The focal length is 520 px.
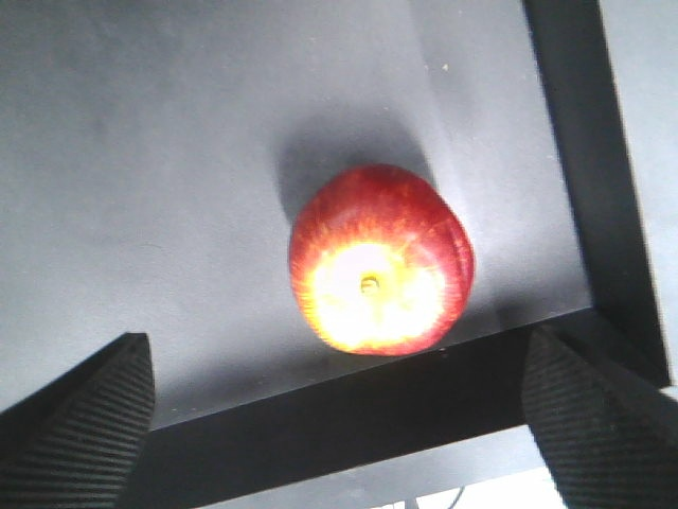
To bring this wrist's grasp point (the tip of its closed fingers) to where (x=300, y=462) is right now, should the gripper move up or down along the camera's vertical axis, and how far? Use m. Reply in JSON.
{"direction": "down", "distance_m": 0.071}

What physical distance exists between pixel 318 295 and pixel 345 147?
0.271 feet

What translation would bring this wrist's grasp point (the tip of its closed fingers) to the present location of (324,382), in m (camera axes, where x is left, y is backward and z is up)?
(0.009, -0.166, -0.049)

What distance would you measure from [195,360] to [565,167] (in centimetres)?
21.0

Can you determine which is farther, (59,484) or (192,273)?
(192,273)

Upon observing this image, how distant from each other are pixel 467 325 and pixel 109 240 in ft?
0.613

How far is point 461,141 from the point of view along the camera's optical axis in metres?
0.239

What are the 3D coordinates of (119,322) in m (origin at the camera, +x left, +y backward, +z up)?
(0.117, -0.279, -0.045)

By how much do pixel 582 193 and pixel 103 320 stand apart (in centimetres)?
24.4

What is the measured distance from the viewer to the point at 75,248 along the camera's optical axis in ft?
0.871

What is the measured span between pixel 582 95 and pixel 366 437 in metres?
0.168

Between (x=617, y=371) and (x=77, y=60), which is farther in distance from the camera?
(x=77, y=60)

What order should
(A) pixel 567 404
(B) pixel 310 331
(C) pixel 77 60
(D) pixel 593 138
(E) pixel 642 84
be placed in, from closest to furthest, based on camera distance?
(A) pixel 567 404 < (E) pixel 642 84 < (D) pixel 593 138 < (C) pixel 77 60 < (B) pixel 310 331

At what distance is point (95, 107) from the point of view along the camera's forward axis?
0.243 meters

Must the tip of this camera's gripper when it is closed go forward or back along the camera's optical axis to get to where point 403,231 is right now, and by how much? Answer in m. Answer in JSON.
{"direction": "forward", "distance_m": 0.060}

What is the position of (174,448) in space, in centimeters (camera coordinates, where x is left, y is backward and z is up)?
(8.8, -27.9, -11.1)

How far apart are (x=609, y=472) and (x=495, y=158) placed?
0.172m

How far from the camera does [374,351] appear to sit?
198 mm

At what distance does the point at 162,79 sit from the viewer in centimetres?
23.7

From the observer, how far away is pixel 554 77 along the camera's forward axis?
0.716ft

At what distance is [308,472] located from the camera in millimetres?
230

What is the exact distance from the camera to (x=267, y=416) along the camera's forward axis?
0.909 feet

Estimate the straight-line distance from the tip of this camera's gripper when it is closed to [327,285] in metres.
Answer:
0.068

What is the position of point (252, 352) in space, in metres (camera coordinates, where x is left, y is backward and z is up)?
(0.047, -0.281, -0.062)

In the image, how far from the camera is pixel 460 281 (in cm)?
18.8

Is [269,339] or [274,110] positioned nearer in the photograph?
[274,110]

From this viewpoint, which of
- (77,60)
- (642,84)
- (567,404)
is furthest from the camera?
(77,60)
